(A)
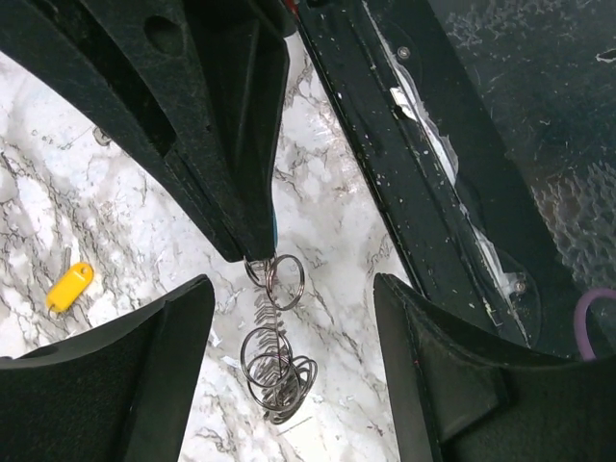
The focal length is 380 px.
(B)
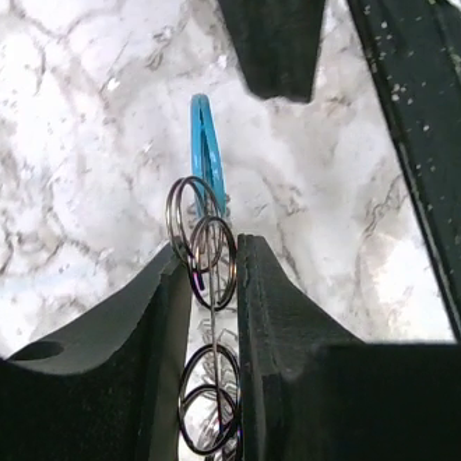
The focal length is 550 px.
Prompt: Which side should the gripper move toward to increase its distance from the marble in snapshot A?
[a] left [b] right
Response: b

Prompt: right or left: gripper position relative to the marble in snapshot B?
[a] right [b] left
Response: a

